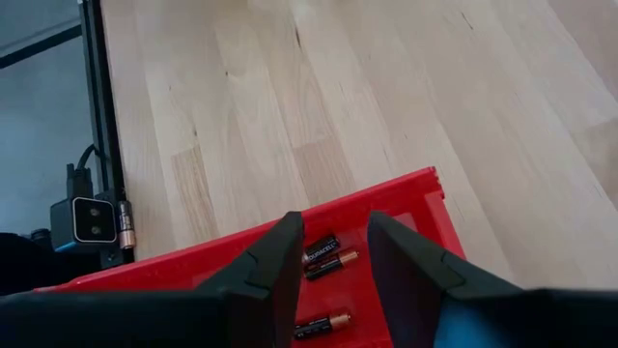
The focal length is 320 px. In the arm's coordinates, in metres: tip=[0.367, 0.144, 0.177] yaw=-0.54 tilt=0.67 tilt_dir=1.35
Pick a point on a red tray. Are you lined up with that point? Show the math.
Red tray: pixel (329, 294)
Where the gripper would land, going straight down: (369, 248)
Offset right in the image ≈ -0.037 m
Offset up in the image ≈ -0.038 m
Image right, in the arm's axes = (cos(yaw), sin(yaw)) = (cos(-0.54), sin(-0.54)) = (0.858, -0.514)
Image up, in the arm's axes = (-sin(yaw), cos(yaw)) = (0.514, 0.858)
Move = offset right × image right + offset up × image up = -0.037 × (0.858, -0.514) + (-0.038) × (0.514, 0.858) = (-0.051, -0.014) m
Target = tip + move = (0.367, 0.144) + (-0.051, -0.014) = (0.316, 0.130) m
Length of the move = √((-0.051)² + (-0.014)²) = 0.053 m
Lined up (within 0.02 m)? 0.053 ≥ 0.02, so no
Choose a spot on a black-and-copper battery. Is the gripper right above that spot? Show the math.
Black-and-copper battery: pixel (321, 327)
Where the gripper would land, going straight down: (369, 248)
Offset right in the image ≈ -0.043 m
Offset up in the image ≈ -0.064 m
Image right, in the arm's axes = (cos(yaw), sin(yaw)) = (cos(-0.54), sin(-0.54)) = (0.858, -0.514)
Image up, in the arm's axes = (-sin(yaw), cos(yaw)) = (0.514, 0.858)
Move = offset right × image right + offset up × image up = -0.043 × (0.858, -0.514) + (-0.064) × (0.514, 0.858) = (-0.070, -0.033) m
Target = tip + move = (0.367, 0.144) + (-0.070, -0.033) = (0.297, 0.111) m
Length of the move = √((-0.070)² + (-0.033)²) = 0.077 m
Lined up (within 0.02 m)? 0.077 ≥ 0.02, so no
